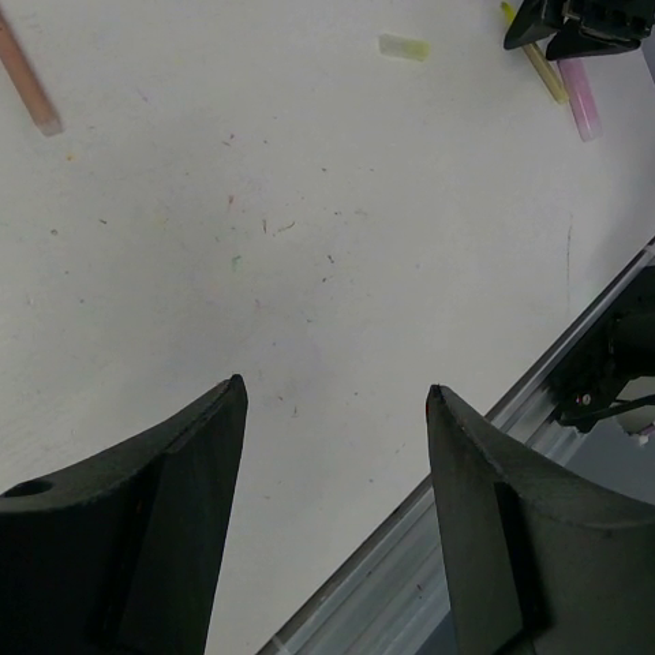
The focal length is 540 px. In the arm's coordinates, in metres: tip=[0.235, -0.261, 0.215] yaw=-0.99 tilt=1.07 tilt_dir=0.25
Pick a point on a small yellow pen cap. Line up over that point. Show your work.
Small yellow pen cap: pixel (404, 48)
Spot straight below the gripper: (179, 386)
Error right in the image ~ 0.156 m
Error up in the image ~ 0.265 m
Image right, in the arm's axes = (cos(yaw), sin(yaw)) = (cos(-0.99), sin(-0.99)) = (0.549, -0.836)
Image up, in the arm's axes = (-sin(yaw), cos(yaw)) = (0.836, 0.549)
Move = error right * image right + error up * image up = 0.156 * (0.549, -0.836) + 0.265 * (0.836, 0.549) = (0.307, 0.015) m
New position = tip + move = (0.235, -0.261) + (0.307, 0.015) = (0.542, -0.246) m
Length of the move = sqrt(0.307**2 + 0.015**2) = 0.307 m
Lined up to begin with (within 0.02 m)? 0.307 >= 0.02, so no
